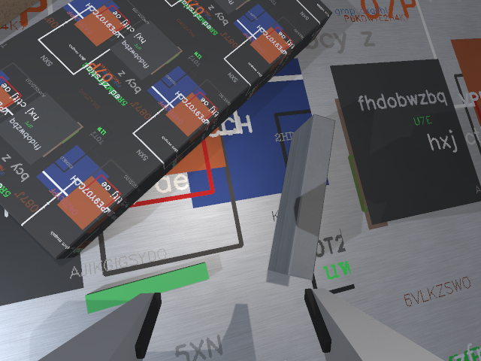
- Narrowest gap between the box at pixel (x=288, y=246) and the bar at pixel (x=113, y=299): 39 mm
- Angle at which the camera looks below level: 73°
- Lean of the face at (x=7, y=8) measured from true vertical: 0°
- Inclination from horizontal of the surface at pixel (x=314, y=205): 0°
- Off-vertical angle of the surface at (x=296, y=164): 0°
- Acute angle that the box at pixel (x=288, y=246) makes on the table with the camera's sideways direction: 78°
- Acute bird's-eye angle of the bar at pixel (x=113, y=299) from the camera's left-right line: 14°
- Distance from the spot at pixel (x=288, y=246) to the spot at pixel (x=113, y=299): 103 mm
